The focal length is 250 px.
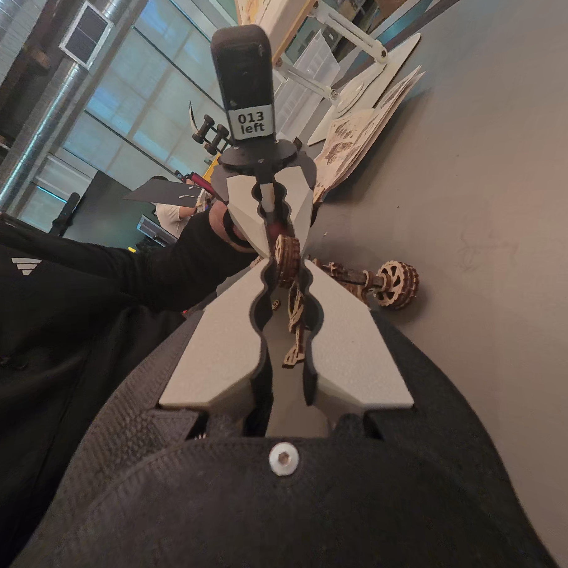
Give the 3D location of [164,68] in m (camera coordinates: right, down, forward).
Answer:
(-2.028, -3.685, 4.330)

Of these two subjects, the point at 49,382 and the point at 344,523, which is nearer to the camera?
the point at 344,523

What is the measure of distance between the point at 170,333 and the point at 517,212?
1.187 feet

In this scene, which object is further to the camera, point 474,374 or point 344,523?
point 474,374

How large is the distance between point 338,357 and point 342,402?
1.3 centimetres

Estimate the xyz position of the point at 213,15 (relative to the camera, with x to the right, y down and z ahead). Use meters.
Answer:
(-1.131, -4.380, 4.109)

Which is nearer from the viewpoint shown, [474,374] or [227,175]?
[474,374]

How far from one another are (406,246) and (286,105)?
25.99 inches

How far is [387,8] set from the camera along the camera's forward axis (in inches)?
102.48

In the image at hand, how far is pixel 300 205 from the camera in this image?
183 mm

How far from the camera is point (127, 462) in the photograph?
52 mm

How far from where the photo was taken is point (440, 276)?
161 millimetres

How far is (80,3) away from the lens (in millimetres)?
3204

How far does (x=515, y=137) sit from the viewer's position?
0.168 metres

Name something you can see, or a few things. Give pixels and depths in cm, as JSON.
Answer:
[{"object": "desk", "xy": [506, 180], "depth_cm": 15.8}]

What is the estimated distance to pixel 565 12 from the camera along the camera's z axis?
7.38 inches

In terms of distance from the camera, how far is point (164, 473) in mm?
47

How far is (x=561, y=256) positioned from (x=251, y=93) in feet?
0.785
